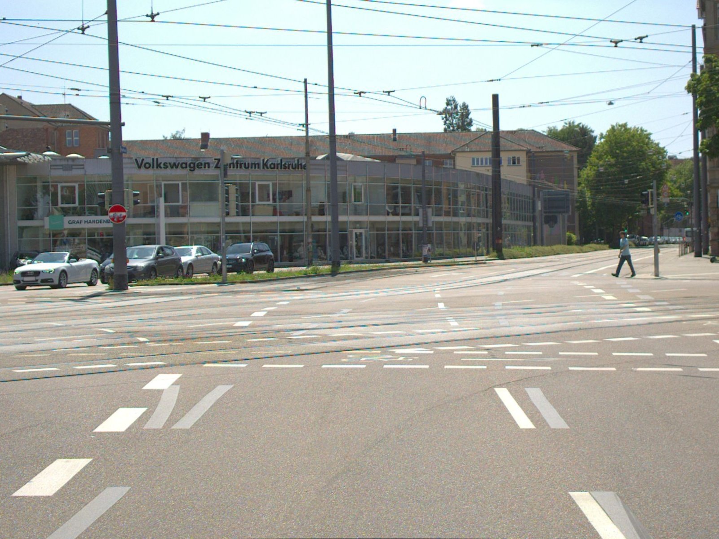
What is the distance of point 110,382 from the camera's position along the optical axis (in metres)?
15.8

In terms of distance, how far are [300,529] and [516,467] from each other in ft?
8.06

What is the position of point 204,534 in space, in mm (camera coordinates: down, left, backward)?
(1403, 825, -8213)

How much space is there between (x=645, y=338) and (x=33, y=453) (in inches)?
465

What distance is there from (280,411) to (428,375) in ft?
10.9

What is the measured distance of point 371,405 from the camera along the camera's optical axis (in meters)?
13.9

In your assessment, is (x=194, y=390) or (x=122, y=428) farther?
(x=194, y=390)

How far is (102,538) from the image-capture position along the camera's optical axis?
8.09 meters

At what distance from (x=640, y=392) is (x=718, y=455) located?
393cm

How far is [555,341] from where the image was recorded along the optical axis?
20.7 meters

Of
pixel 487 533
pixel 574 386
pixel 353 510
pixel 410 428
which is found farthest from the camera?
pixel 574 386

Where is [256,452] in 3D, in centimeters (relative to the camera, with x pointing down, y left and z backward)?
(132, 75, -1116)

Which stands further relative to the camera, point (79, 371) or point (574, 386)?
point (79, 371)

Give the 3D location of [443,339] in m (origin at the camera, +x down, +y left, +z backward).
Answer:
(0.95, -1.15, -21.01)

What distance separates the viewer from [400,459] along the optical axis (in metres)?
10.9

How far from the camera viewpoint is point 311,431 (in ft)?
40.3

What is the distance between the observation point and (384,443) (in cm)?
1166

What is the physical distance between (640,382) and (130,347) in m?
7.56

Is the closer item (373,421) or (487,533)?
(487,533)

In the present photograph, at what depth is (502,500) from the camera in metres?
9.20

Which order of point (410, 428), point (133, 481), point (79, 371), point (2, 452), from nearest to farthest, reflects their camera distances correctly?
point (133, 481) → point (2, 452) → point (410, 428) → point (79, 371)

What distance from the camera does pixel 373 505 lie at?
29.5ft

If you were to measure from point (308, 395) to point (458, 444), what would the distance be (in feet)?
10.9
